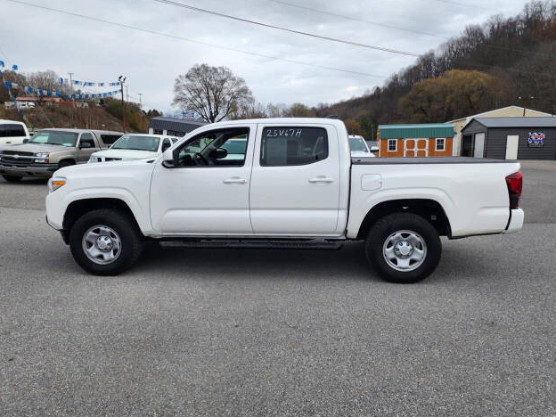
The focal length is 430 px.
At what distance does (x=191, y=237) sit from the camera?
17.3 feet

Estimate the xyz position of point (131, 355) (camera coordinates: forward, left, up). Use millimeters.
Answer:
(3367, 1155, -1155)

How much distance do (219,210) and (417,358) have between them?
2781mm

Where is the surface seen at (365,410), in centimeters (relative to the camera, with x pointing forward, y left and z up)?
(267, -55, -127)

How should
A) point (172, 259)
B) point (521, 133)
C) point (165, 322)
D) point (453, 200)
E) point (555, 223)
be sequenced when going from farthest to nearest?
point (521, 133), point (555, 223), point (172, 259), point (453, 200), point (165, 322)

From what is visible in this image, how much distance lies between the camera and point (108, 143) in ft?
52.8

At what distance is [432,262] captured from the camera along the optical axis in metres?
4.93

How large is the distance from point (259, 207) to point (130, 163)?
1764 mm

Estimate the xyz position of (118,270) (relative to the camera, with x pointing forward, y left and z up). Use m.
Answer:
(5.31, 1.98, -0.77)

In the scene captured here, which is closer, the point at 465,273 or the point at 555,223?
the point at 465,273

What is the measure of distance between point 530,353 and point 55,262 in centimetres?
578

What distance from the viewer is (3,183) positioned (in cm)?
1496

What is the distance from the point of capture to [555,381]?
2.94 m

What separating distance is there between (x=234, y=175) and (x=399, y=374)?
2887 mm

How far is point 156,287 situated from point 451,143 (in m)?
47.1

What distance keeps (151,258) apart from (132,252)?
3.22 ft

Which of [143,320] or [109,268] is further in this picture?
[109,268]

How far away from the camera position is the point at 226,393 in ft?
9.40

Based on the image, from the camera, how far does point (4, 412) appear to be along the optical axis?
266cm

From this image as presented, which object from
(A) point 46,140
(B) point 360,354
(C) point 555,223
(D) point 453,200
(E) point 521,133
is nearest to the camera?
(B) point 360,354

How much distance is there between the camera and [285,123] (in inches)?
204

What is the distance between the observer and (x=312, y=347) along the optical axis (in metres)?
3.50

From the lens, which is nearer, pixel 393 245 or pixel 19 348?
pixel 19 348
